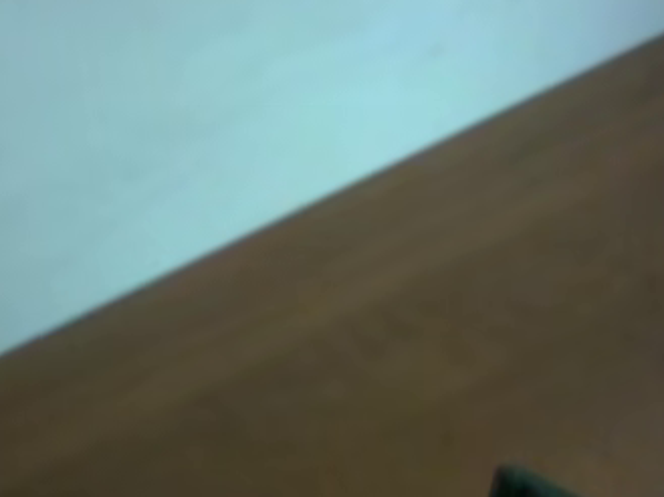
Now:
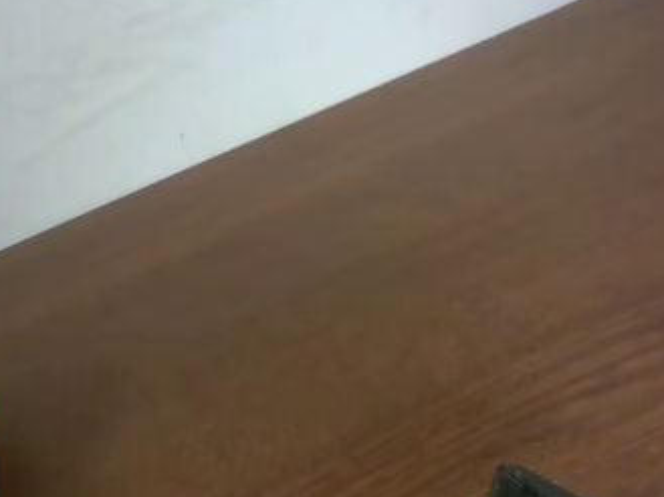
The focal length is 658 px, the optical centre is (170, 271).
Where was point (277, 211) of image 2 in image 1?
[307, 331]
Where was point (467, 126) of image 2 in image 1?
[488, 237]
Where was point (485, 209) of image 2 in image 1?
[516, 359]
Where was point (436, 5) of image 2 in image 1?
[451, 83]
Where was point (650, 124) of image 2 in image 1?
out of view
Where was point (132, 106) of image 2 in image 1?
[150, 202]
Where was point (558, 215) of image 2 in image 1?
[587, 377]
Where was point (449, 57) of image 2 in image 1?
[460, 131]
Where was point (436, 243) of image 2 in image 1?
[473, 401]
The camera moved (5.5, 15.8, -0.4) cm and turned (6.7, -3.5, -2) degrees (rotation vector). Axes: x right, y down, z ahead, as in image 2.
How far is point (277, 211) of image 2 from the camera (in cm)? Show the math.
Same point in image 1: (307, 331)
Lens distortion: small
Corrected for the turn = (307, 331) rotated by (-6.7, 3.5, 2) degrees = (349, 417)
Shift in y = 417 - 211 = 206 px
Pixels from centre = 417 - 271 = 146 px
Depth = (focal length × move down - pixels from centre × move ahead) / shift = (658 × 15.8 - 146 × (-0.4)) / 206 = (10396.4 - (-58.4)) / 206 = 10454.8 / 206 = 50.8 cm
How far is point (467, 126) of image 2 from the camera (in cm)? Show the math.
Same point in image 1: (488, 237)
Lens distortion: small
Corrected for the turn = (488, 237) rotated by (-6.7, 3.5, 2) degrees = (539, 326)
Shift in y = 326 - 126 = 200 px
Pixels from centre = 326 - 271 = 55 px
Depth = (focal length × move down - pixels from centre × move ahead) / shift = (658 × 15.8 - 55 × (-0.4)) / 200 = (10396.4 - (-22)) / 200 = 10418.4 / 200 = 52.1 cm
